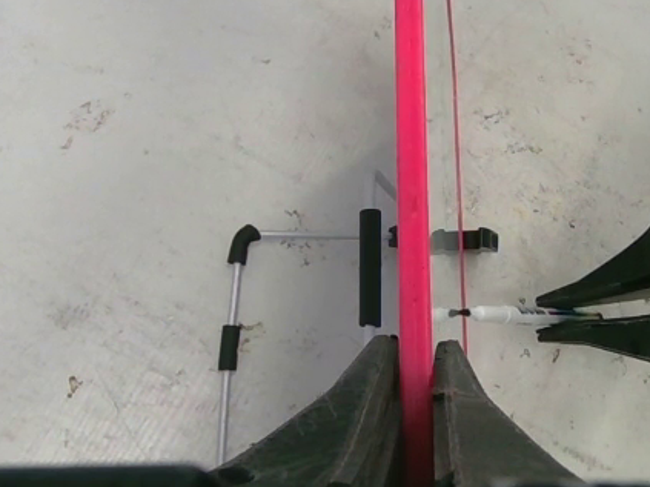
The surface at (x=249, y=225) appears at a camera distance of 16.8 inches.
The camera is separated from the surface at (x=541, y=237) by 18.5 inches.
The surface at (x=56, y=458) lies at a distance from the surface at (x=578, y=37) of about 19.0 inches.
Seen from the camera, the surface at (x=56, y=458) lies at a depth of 14.4 inches.
The distance from the camera to the surface at (x=523, y=146) is 19.4 inches.
The direct distance between the surface at (x=249, y=225) and the surface at (x=523, y=146) works out to 8.5 inches.
